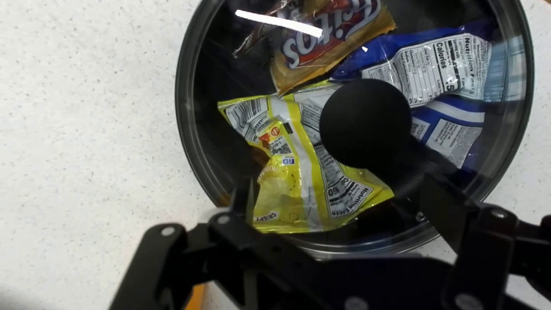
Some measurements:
### Camera-to-spot at <296, 270> range, in cm? Return JSON.
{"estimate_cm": 8.2}

### Looking at this photo, is the spot at <401, 21> farther from the camera than the spot at <73, 169>? Return JSON.
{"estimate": false}

### Tell me if the spot at <428, 210> is nearer to the camera than 7 cm. Return JSON.
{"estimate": false}

### The spot at <311, 271> or the spot at <323, 170>: which one is nearer the camera? Return JSON.
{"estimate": "spot at <311, 271>"}

### Compute the norm of the vector from the spot at <428, 210> to the spot at <323, 170>. Measure in cm. Return JSON.
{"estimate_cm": 10.0}

